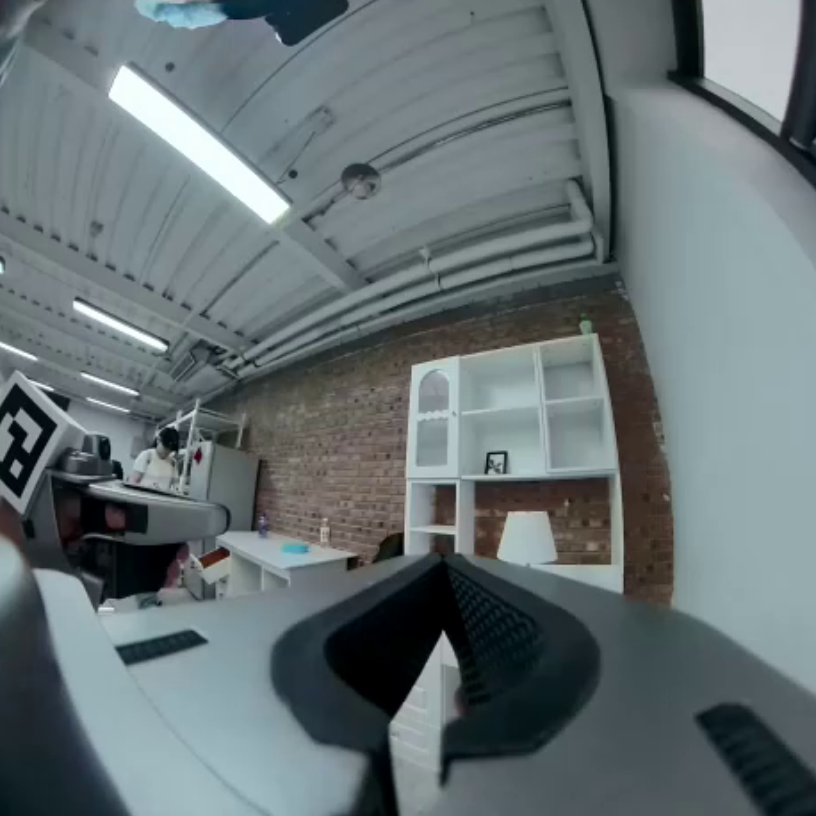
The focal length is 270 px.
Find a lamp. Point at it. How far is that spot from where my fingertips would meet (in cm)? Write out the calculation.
Where the fingertips would meet: pixel (431, 553), depth: about 10.7 cm
Lamp: pixel (528, 540), depth: about 87.9 cm
Ahead = object depth - fingertip depth = 87.9 - 10.7 = 77.2 cm
Right of the fingertips: about 28.6 cm
Down from the fingertips: about 34.5 cm
Total distance = sqrt(ahead^2 + right^2 + down^2) = sqrt(77.2^2 + 28.6^2 + 34.5^2) = 89.3 cm
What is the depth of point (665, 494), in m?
1.101
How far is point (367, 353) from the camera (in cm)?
221.7
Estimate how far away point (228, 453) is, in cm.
220.1
